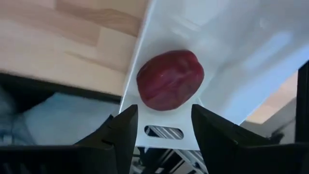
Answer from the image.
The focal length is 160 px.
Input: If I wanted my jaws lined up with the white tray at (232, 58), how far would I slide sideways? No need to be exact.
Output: right 10 centimeters
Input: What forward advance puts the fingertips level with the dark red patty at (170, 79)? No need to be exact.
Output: 7 centimeters
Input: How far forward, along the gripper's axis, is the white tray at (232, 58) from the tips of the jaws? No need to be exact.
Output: 12 centimeters
